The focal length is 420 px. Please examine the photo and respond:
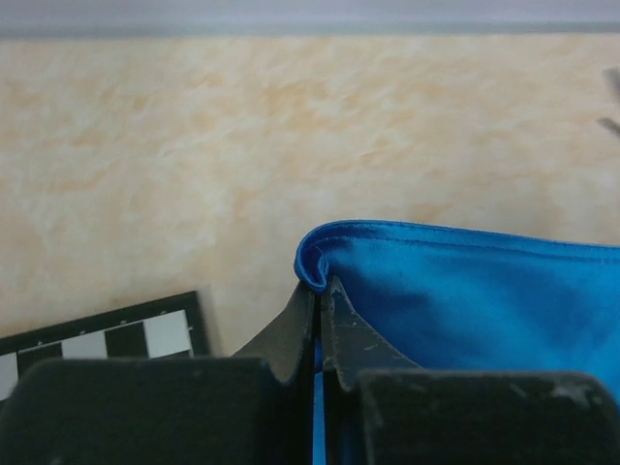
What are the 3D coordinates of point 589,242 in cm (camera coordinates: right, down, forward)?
(32.1, 1.2, 46.8)

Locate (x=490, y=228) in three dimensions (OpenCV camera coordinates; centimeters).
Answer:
(20.3, -0.5, 46.4)

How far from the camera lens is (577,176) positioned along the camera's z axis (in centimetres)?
49.5

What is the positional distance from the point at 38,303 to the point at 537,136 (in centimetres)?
58.0

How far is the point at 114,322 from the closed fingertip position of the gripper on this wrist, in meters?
0.30

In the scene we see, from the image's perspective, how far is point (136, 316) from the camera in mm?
386

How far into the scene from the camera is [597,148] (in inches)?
20.06

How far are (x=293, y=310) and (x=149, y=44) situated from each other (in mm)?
497

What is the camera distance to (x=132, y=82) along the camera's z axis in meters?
0.48

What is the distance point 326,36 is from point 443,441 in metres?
0.56

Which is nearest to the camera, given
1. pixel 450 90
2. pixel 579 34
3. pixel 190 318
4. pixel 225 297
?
pixel 190 318

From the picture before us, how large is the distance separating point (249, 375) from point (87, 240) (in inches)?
17.47

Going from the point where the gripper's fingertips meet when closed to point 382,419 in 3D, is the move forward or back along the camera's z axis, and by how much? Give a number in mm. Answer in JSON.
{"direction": "back", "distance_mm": 117}

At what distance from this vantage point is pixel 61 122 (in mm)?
459

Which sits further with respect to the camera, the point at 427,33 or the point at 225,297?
the point at 427,33

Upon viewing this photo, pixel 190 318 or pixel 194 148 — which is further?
pixel 194 148

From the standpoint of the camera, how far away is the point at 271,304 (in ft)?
1.37

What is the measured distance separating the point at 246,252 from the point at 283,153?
12.0 cm

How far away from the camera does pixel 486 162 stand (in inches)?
19.26

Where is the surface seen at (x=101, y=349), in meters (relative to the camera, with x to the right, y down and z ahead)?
(-0.185, 0.103, 0.373)

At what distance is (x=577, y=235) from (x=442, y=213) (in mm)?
162

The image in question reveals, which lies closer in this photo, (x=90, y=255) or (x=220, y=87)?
(x=90, y=255)

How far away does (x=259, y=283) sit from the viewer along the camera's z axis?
1.389 feet

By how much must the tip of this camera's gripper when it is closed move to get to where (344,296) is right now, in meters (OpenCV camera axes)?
(0.006, -0.001, -0.027)

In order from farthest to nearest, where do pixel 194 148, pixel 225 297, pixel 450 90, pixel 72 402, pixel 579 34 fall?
pixel 579 34 > pixel 450 90 > pixel 194 148 > pixel 225 297 > pixel 72 402

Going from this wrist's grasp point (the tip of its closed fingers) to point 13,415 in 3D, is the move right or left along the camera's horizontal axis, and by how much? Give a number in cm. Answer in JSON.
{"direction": "left", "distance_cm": 2.6}

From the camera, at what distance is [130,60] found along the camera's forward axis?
1.610 feet
